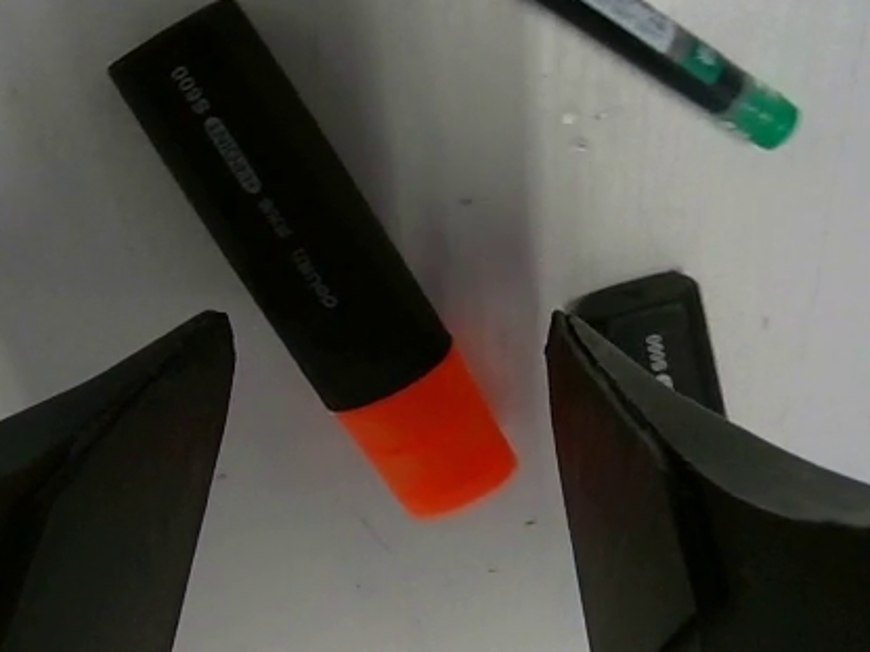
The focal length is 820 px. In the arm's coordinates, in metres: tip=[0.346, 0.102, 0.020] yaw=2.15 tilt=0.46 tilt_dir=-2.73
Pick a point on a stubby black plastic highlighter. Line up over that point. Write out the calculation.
Stubby black plastic highlighter: at (286, 242)
Where the gripper would land: (387, 332)
Offset right in the picture ≈ -0.017 m
Offset up in the picture ≈ 0.020 m
Picture right, in the arm's axes = (cos(yaw), sin(yaw)) = (cos(2.15), sin(2.15)) = (-0.547, 0.837)
Picture up, in the arm's axes = (-sin(yaw), cos(yaw)) = (-0.837, -0.547)
Move = offset right * picture right + offset up * picture up = -0.017 * (-0.547, 0.837) + 0.020 * (-0.837, -0.547) = (-0.007, -0.025) m
Target = tip + move = (0.346, 0.102) + (-0.007, -0.025) = (0.339, 0.077) m
Distance to move = sqrt((-0.007)^2 + (-0.025)^2) = 0.026 m
Lined up already (within 0.02 m)? 0.026 >= 0.02, so no
